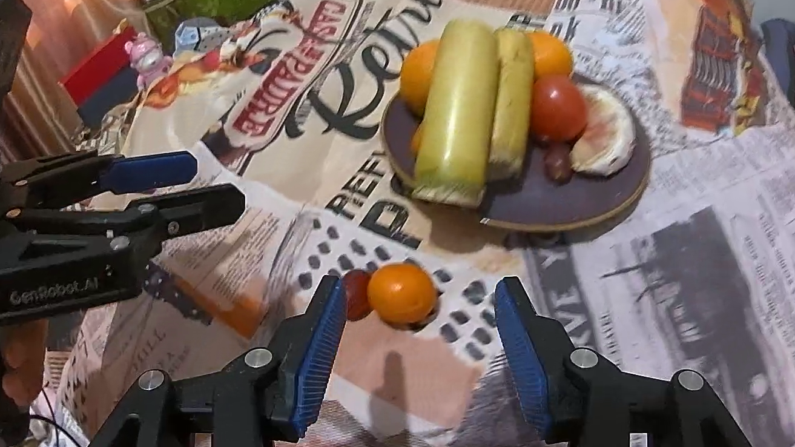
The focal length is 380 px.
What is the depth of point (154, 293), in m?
0.206
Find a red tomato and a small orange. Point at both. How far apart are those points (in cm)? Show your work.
Red tomato: at (557, 112), depth ≈ 23.2 cm
Small orange: at (403, 296), depth ≈ 17.5 cm
Difference across the image ≈ 14.3 cm
Depth difference = 23.2 - 17.5 = 5.7 cm
Straight-line distance = √(difference across the image² + depth difference²) = √(14.3² + 5.7²) = 15.4 cm
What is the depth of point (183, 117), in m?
0.333
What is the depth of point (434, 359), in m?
0.171
